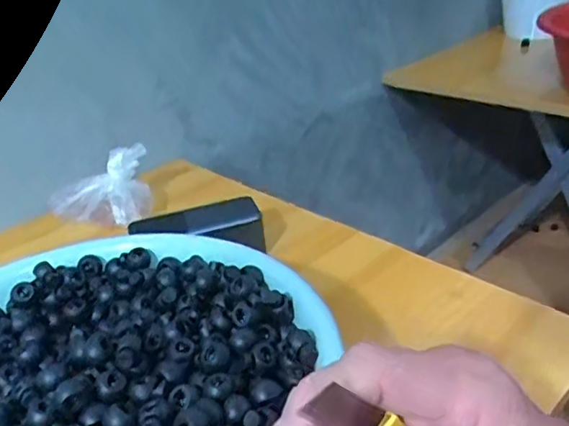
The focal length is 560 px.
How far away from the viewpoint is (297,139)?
95.1 centimetres

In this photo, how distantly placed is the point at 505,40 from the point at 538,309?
1.302ft

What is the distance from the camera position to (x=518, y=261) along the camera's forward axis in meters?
1.115

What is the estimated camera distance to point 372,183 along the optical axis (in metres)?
1.069

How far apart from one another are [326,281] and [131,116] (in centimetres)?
36.7

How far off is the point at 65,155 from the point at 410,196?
2.157 ft

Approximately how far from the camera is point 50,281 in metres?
0.383

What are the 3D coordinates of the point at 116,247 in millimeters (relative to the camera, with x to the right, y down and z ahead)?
(-125, 25, 420)

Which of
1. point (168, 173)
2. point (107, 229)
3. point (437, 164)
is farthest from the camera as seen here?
point (437, 164)

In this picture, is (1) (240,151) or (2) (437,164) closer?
(1) (240,151)

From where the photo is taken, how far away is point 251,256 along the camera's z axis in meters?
0.383

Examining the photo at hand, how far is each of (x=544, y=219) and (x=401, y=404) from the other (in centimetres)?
102.3

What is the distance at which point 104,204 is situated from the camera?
601 mm

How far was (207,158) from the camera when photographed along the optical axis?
0.761 metres

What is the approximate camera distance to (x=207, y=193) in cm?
64.9

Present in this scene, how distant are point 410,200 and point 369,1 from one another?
46.7 centimetres

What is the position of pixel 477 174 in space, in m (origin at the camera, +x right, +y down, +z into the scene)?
(0.344, -0.069, 1.005)

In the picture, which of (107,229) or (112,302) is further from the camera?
(107,229)

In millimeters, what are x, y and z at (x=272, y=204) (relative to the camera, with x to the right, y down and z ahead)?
(-13, -9, 592)

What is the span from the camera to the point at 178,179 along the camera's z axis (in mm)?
679

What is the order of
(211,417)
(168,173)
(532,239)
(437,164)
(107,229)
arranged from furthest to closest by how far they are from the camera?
(532,239)
(437,164)
(168,173)
(107,229)
(211,417)

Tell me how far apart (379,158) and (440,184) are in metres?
0.143

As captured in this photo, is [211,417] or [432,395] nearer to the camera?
[432,395]
